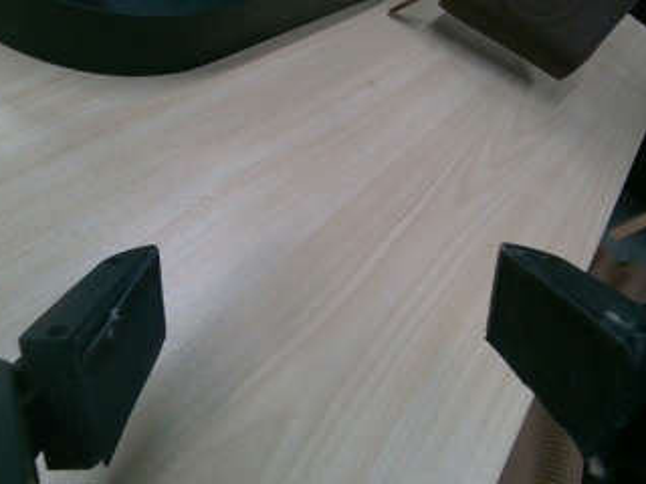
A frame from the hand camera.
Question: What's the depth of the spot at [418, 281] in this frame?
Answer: Close to 19 cm.

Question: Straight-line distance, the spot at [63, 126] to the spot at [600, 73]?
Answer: Approximately 41 cm.

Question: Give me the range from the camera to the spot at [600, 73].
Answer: Roughly 38 cm from the viewpoint.

